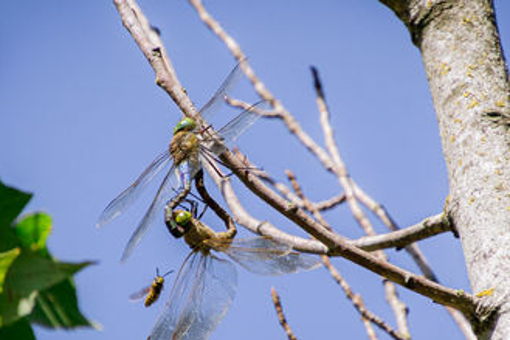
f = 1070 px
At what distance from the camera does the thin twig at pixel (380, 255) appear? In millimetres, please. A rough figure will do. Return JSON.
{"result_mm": 505}
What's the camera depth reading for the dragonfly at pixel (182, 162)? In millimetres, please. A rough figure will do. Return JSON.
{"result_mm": 415}
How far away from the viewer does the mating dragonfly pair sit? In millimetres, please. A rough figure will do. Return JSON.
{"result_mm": 410}
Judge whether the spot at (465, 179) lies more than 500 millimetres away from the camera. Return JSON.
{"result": false}
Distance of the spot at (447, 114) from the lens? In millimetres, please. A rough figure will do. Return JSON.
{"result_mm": 380}
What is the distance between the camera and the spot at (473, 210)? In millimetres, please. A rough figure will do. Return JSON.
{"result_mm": 358}
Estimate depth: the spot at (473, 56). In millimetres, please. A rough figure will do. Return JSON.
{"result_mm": 381}
